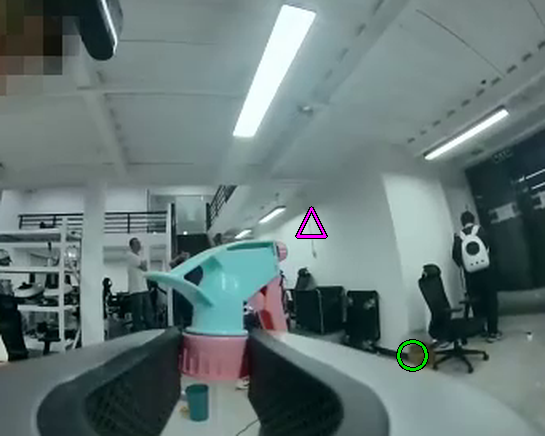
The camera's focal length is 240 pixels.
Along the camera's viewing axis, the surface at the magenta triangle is 4.9m out.
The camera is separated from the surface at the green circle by 2.6m.
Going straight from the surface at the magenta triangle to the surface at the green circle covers 2.9m.
